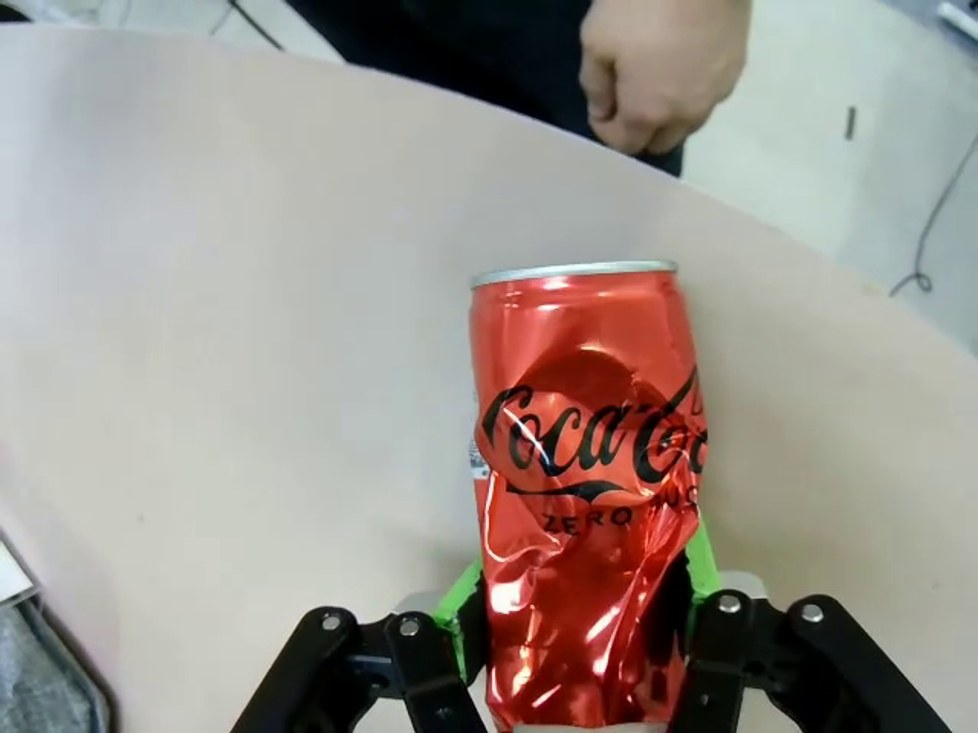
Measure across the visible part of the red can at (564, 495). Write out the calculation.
Real size: about 4.4 cm
Edge pixels: (477, 498), (695, 491)
Size in the image = sqrt((695 - 477)^2 + (498 - 491)^2) = 218 px
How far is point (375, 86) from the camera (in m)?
0.18
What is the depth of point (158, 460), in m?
0.20
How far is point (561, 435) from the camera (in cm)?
10.2
